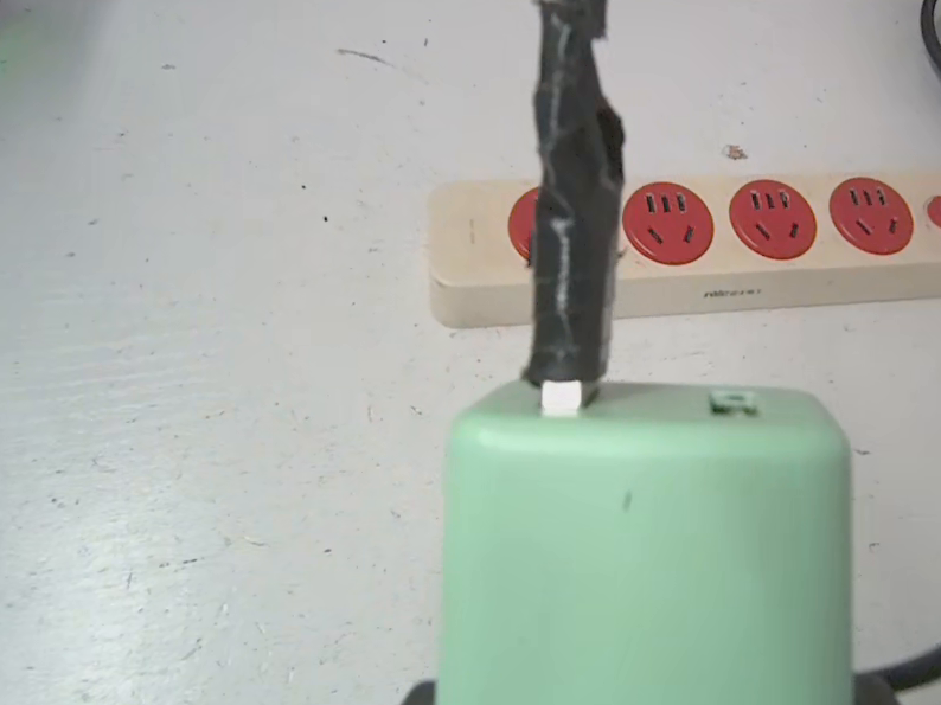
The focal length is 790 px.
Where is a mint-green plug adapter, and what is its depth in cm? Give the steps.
Location: (645, 686)
Endpoints: (442, 649), (850, 664)
Apparent span = sqrt((850 - 442)**2 + (664 - 649)**2) = 408 px
Physical span ~ 3.7 cm
Depth = focal length * physical span / apparent span = 790 * 3.7 / 408 = 7.2 cm
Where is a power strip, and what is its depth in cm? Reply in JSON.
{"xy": [723, 242], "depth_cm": 32.0}
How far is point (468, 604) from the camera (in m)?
0.074
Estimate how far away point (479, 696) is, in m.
0.072
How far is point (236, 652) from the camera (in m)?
0.239
